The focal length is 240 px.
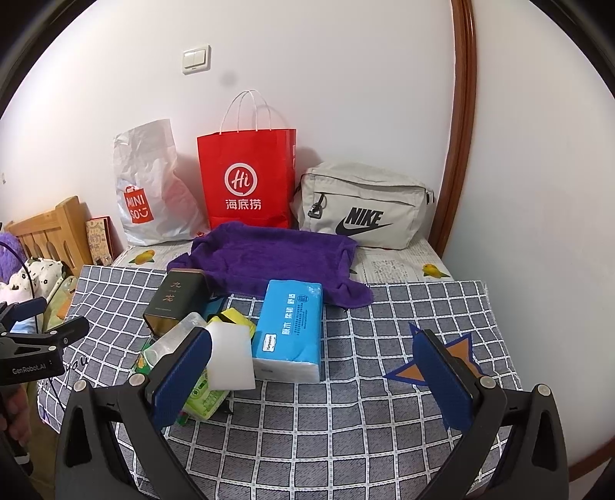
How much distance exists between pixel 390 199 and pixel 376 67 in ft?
1.32

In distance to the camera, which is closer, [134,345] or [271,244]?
[134,345]

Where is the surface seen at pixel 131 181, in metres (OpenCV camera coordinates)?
(-0.440, -0.196, 0.427)

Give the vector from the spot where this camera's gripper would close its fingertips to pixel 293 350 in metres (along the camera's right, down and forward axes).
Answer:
(-0.025, 0.073, 0.148)

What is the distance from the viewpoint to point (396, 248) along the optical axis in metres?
0.60

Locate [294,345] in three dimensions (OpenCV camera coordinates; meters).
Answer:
(-0.022, 0.105, 0.283)

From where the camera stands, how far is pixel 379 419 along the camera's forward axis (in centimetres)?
24.1

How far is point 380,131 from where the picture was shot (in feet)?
1.97

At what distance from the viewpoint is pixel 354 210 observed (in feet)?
1.83

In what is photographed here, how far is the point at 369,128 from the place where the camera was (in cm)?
59.6

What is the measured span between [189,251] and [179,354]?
54.0cm

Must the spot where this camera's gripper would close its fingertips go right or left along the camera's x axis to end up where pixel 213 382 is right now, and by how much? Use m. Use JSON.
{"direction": "left", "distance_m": 0.113}

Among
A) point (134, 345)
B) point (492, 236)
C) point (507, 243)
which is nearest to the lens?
point (134, 345)

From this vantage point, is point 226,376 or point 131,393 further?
point 226,376

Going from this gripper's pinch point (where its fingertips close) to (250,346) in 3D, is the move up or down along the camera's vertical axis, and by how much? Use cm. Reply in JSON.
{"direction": "down", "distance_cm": 6.7}

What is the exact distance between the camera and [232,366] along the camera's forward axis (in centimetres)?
24.6

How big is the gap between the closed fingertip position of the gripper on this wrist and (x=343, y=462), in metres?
0.20

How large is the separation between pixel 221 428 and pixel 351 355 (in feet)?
0.70

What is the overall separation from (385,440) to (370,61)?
32.64 inches

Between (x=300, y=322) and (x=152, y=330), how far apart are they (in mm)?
255

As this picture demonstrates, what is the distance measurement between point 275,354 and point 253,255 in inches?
12.21

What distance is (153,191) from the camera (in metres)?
0.46

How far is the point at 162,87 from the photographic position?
469 mm

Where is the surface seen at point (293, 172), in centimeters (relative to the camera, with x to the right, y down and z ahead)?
(-5.1, -23.8, 60.2)

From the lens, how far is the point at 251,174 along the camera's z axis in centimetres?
52.5

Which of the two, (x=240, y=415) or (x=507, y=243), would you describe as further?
(x=507, y=243)

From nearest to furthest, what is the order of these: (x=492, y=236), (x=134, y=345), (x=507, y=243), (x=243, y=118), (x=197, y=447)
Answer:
(x=197, y=447)
(x=134, y=345)
(x=507, y=243)
(x=492, y=236)
(x=243, y=118)
